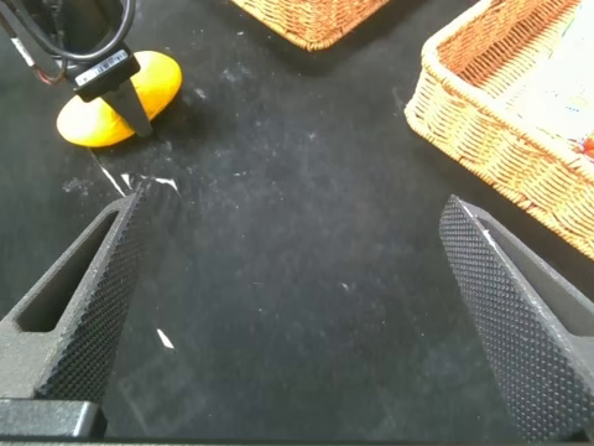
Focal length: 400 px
[request] Of the two, the spot at 244,421 and the spot at 460,243, which is closest to the camera? Use a full sentence.
[reply] Weighing the spot at 244,421 against the spot at 460,243 for camera distance, the nearer is the spot at 460,243.
[request] Work out how far the spot at 460,243 is from the spot at 120,387. (in cm) Use a full sentence.
[reply] The spot at 460,243 and the spot at 120,387 are 25.4 centimeters apart.
[request] Straight-line distance, the spot at 30,190 to the spot at 359,330 in cm? Use a full sentence.
[reply] The straight-line distance between the spot at 30,190 and the spot at 359,330 is 31.0 centimeters.
[request] Quick one: the spot at 120,387 or the spot at 17,183, which is farther out from the camera? Use a full sentence.
[reply] Of the spot at 17,183 and the spot at 120,387, the more remote from the camera is the spot at 17,183.
[request] Please tell me whether the spot at 359,330 or the spot at 339,187 is farther from the camera. Use a full sentence.
[reply] Depth comparison of the spot at 359,330 and the spot at 339,187: the farther is the spot at 339,187.
[request] Measure how far the spot at 17,183 and the spot at 339,187 are from each other. (in cm) Use a full sentence.
[reply] The distance of the spot at 17,183 from the spot at 339,187 is about 29.2 centimeters.
[request] The spot at 30,190 — depth in cm? Use a full sentence.
[reply] The depth of the spot at 30,190 is 34.5 centimeters.
